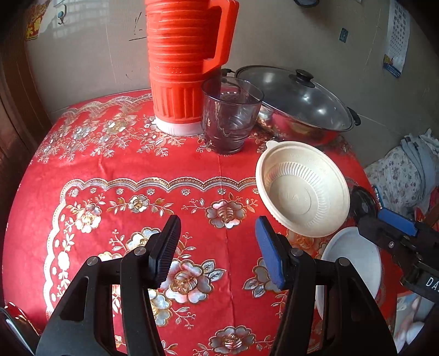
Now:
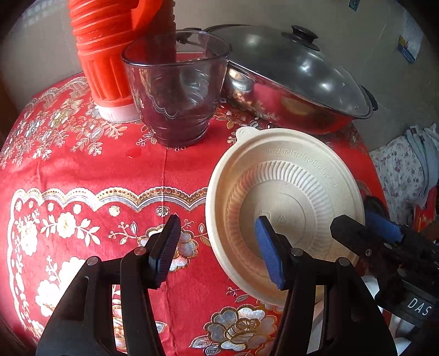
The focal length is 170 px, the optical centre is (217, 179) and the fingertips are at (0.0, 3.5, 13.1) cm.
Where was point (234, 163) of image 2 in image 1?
[267, 160]
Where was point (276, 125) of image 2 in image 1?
[287, 141]
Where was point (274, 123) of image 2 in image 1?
[286, 140]
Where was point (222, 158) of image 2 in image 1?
[260, 159]
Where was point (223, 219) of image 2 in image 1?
[260, 196]
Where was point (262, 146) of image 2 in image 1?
[282, 152]
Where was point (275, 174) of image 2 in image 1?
[289, 171]
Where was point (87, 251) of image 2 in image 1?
[161, 221]
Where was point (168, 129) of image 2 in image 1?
[223, 141]
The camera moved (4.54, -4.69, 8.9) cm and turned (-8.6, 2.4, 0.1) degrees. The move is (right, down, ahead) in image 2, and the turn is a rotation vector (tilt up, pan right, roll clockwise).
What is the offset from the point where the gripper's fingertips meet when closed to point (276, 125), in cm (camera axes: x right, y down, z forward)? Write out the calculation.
Same point in image 1: (287, 141)
Lens distortion: small
With the camera's turn undone = (287, 141) rotated by (8.6, -2.4, -0.1) degrees = (282, 114)
Shift in y = 114 − 125 = -11 px
Pixels from centre = 114 − 179 = -65 px
Depth = (focal length × move down − pixels from centre × move ahead) ÷ shift = (170 × (-4.69) − (-65) × 8.9) ÷ (-11) = (-797.3 − (-578.5)) ÷ (-11) = -218.8 ÷ (-11) = 19.9 cm
Right of the camera ≈ 7.5 cm
Down from the camera ≈ -6.9 cm
Offset = (right, down, depth) − fingertips = (7.5, -6.9, 19.9) − (0.0, 3.5, 13.1) = (7.5, -10.4, 6.8) cm
Would closing now pinch that exact spot? no
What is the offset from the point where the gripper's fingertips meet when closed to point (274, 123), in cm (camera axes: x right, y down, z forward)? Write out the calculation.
Same point in image 1: (286, 140)
Lens distortion: too large to triangulate
Depth by eye ≈ 19.2 cm
Right of the camera ≈ 7.0 cm
Down from the camera ≈ -6.8 cm
Offset = (right, down, depth) − fingertips = (7.0, -6.8, 19.2) − (0.0, 3.5, 13.1) = (7.0, -10.3, 6.1) cm
Would closing now pinch that exact spot? no
